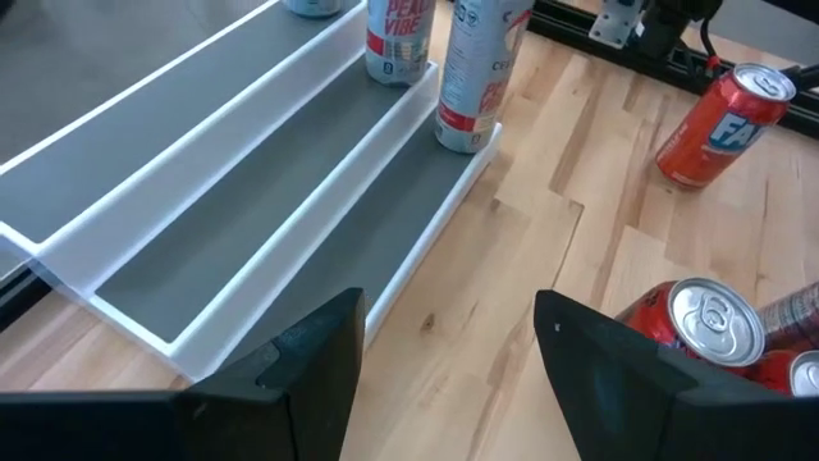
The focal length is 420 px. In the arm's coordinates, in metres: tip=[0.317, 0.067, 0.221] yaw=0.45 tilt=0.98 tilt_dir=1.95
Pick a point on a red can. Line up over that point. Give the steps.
Red can: at (744, 103)
Where the gripper would land: (393, 449)
Error right in the image ≈ 0.299 m
Error up in the image ≈ 0.265 m
Image right, in the arm's axes = (cos(yaw), sin(yaw)) = (cos(0.45), sin(0.45)) = (0.900, 0.435)
Image up, in the arm's axes = (-sin(yaw), cos(yaw)) = (-0.435, 0.900)
Move = error right × image right + error up × image up = 0.299 × (0.900, 0.435) + 0.265 × (-0.435, 0.900) = (0.154, 0.369) m
New position = tip + move = (0.317, 0.067) + (0.154, 0.369) = (0.471, 0.436) m
Length of the move = √(0.154² + 0.369²) = 0.400 m
Lined up to begin with (within 0.02 m)? 0.400 ≥ 0.02, so no
